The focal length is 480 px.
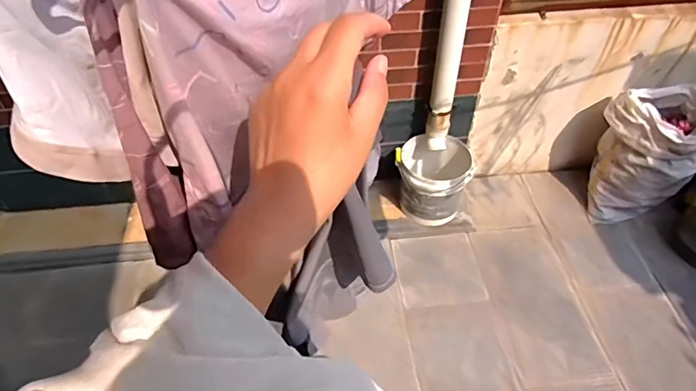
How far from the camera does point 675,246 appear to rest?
173.0cm

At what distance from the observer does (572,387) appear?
1.402 meters

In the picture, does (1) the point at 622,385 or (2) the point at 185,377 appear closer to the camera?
(2) the point at 185,377

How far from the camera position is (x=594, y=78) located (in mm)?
1696

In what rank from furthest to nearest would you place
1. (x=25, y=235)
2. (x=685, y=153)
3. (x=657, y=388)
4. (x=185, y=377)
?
1. (x=25, y=235)
2. (x=685, y=153)
3. (x=657, y=388)
4. (x=185, y=377)

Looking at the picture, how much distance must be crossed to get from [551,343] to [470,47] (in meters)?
0.951

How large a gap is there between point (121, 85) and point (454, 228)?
160.0cm

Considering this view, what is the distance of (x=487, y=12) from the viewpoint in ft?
4.707

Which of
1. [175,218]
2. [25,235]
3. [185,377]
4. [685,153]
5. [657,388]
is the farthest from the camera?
[25,235]

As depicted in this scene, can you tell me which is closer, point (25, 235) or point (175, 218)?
point (175, 218)

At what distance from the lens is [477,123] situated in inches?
69.97

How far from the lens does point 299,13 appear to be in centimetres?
33.5

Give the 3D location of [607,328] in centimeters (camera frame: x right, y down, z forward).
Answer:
(82.7, 42.3, 152.7)

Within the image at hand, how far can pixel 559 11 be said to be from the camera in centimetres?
149.0

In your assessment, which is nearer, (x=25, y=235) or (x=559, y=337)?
(x=559, y=337)

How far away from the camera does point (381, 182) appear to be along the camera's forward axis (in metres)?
1.812

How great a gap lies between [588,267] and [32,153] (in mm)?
1761

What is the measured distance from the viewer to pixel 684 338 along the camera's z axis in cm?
149.9

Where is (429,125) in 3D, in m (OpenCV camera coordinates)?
(0.281, -0.242, 1.659)

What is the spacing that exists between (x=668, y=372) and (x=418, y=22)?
129.0 centimetres

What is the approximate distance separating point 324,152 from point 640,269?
1771 mm

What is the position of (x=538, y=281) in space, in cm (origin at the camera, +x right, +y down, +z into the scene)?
(68.0, 30.7, 171.1)

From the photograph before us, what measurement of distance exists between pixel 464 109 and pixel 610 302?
81.5 cm
